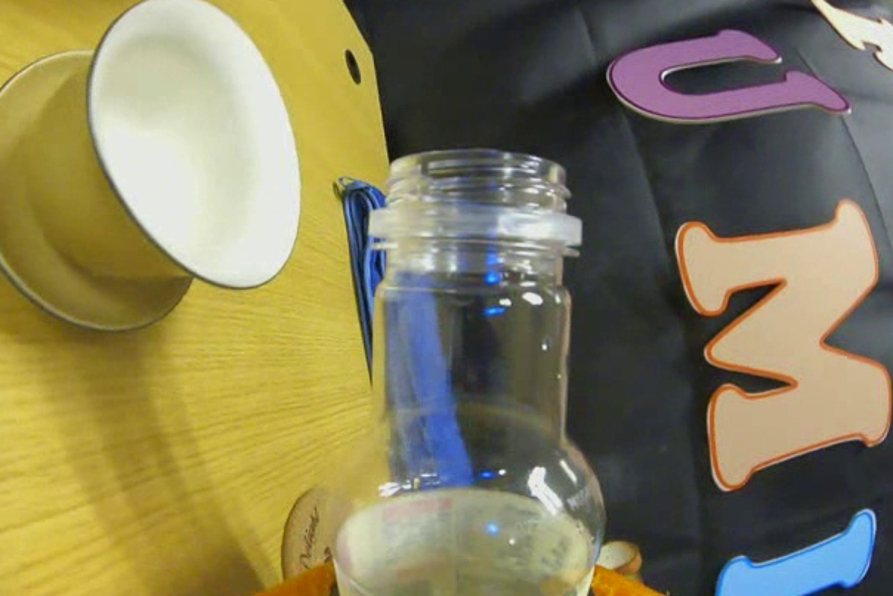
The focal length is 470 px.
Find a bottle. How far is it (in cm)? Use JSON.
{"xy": [464, 490], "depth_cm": 8.2}
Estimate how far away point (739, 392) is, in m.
0.504
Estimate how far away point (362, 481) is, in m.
0.089
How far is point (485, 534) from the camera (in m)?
0.080
